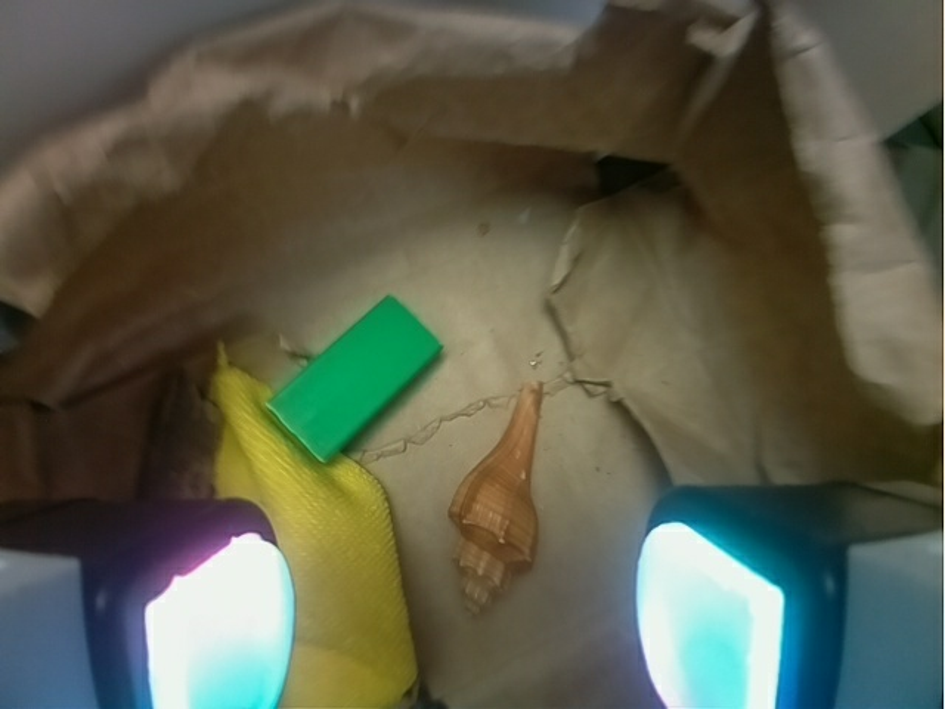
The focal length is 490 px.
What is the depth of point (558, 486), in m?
0.192
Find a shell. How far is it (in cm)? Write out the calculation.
Position in the image: (493, 513)
Edge pixels: (455, 496), (531, 498)
Apparent span = sqrt((531 - 455)**2 + (498 - 496)**2) = 76 px
Physical span ~ 2.6 cm
Distance from the camera = focal length * physical span / apparent span = 490 * 2.6 / 76 = 16.8 cm
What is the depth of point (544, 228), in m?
0.207
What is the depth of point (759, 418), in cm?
19.2
